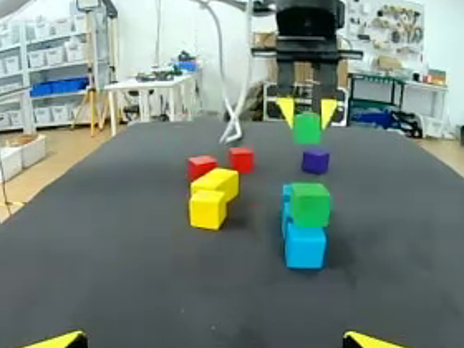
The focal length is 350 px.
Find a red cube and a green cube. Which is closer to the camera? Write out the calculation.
Red cube: at (241, 156), depth ≈ 50.3 cm
Green cube: at (310, 201), depth ≈ 28.9 cm
Depths: 28.9 < 50.3
Closer to the camera: green cube
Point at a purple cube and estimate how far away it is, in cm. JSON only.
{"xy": [314, 159], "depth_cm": 50.6}
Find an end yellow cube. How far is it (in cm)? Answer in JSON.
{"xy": [207, 206], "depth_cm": 35.2}
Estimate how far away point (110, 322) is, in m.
0.232
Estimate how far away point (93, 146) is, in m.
3.465
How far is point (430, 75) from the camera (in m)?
3.989
